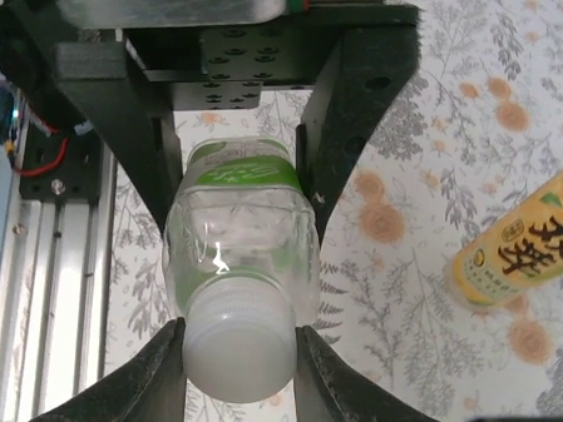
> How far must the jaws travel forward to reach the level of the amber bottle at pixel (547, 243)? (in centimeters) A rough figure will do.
15 cm
